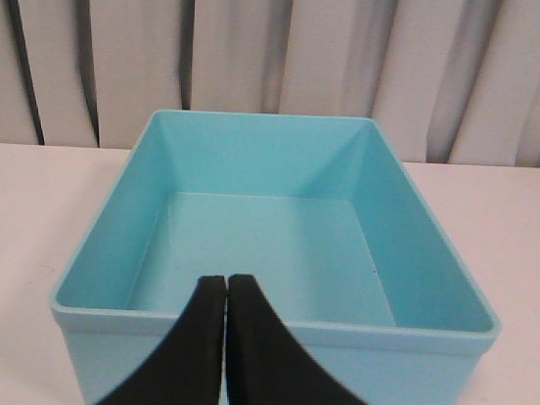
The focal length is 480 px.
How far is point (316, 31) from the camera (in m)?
0.566
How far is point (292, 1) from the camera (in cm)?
57.9
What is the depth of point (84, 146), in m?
0.686
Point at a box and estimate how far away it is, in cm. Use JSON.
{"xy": [271, 236], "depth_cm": 49.6}
